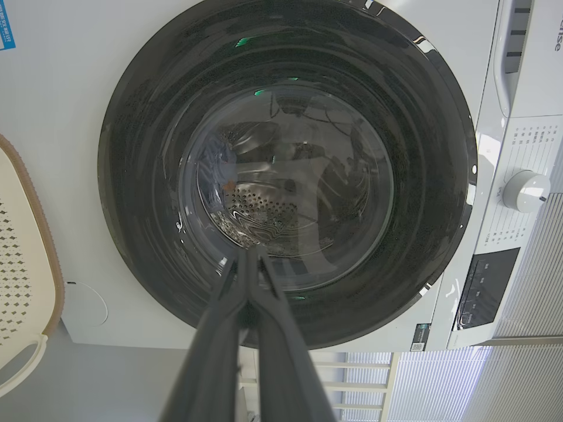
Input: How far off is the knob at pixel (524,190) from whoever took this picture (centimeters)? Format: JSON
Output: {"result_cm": 34.3}
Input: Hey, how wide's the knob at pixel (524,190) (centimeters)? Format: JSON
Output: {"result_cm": 4.7}
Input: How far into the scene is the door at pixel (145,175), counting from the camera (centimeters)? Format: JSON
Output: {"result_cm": 35.0}
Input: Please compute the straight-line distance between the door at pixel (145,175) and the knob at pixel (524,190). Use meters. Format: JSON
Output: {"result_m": 0.469}
